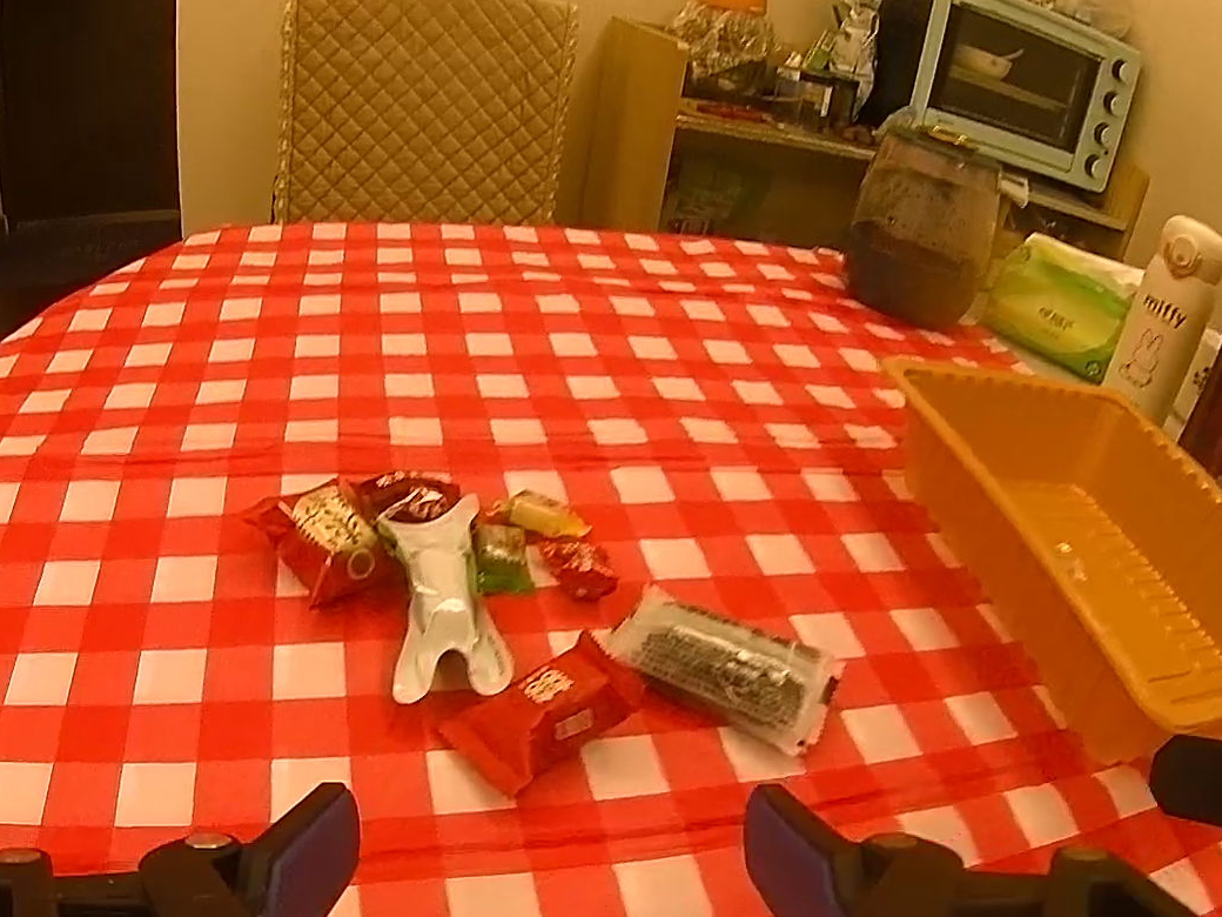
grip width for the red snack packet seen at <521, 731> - 3 centimetres
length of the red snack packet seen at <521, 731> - 6 centimetres
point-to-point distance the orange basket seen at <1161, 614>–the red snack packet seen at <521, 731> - 39 centimetres
